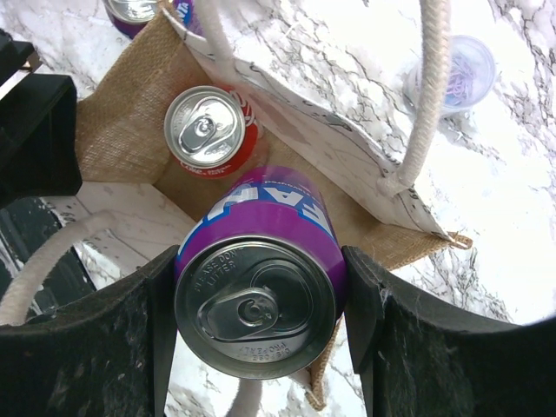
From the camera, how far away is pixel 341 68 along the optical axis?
1.078ft

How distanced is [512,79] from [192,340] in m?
0.365

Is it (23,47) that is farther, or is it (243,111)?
(243,111)

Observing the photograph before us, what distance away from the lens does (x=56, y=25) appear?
34.3cm

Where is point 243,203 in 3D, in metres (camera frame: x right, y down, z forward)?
(-0.012, -0.002, 0.117)

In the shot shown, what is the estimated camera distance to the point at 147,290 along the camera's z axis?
0.098m

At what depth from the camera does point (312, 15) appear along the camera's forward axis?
1.074ft

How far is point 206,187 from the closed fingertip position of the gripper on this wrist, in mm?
205

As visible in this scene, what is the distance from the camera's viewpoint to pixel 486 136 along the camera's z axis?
32.4 cm

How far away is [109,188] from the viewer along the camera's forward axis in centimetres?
24.8

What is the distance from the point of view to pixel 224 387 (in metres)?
0.355

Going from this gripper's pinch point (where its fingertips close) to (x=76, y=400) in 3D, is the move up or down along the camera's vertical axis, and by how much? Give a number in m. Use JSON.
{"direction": "down", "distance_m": 0.019}

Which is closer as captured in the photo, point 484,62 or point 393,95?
point 484,62

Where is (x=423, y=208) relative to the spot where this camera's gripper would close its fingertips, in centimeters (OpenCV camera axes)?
(9.0, -1.9, 4.7)

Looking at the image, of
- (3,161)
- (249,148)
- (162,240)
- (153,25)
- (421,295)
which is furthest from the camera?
(162,240)

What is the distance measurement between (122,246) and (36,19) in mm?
289

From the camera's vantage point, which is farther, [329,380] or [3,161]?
[329,380]

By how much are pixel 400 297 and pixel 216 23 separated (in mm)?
161

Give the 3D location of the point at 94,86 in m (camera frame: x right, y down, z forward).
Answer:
(-0.188, -0.126, 0.344)

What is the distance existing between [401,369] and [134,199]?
24.7 centimetres

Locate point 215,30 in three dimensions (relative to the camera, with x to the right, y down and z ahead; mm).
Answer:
(-33, -93, 177)

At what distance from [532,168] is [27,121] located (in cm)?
39.3

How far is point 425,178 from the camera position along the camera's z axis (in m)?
0.330

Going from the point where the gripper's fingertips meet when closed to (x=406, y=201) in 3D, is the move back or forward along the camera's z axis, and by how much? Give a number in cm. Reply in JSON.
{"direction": "forward", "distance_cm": 6.2}

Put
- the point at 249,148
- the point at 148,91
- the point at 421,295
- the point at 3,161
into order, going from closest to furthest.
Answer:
the point at 421,295 < the point at 3,161 < the point at 148,91 < the point at 249,148

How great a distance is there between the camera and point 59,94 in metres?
0.157

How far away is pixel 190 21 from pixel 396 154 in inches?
8.42
